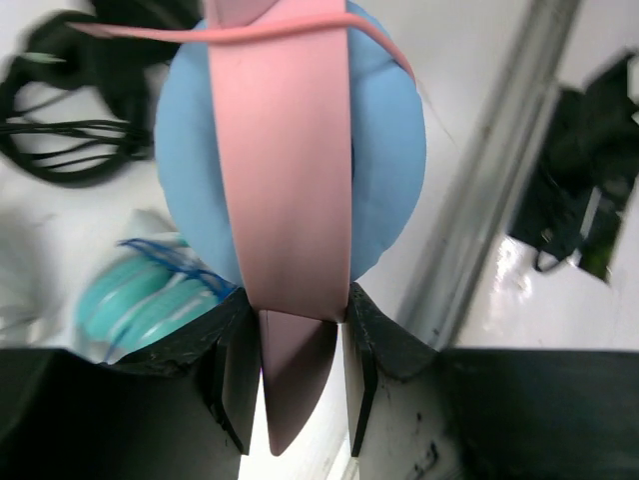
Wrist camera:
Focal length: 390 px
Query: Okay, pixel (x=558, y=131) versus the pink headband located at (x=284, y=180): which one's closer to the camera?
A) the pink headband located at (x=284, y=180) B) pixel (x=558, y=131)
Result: A
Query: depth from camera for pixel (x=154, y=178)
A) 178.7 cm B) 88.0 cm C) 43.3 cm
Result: C
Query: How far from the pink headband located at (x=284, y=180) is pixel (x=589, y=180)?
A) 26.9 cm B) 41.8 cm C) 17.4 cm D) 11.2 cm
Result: B
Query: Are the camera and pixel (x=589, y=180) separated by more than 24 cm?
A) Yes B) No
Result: A
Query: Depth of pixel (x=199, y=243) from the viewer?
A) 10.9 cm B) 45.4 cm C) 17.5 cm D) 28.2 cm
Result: A
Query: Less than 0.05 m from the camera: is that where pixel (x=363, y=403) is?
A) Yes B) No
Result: B
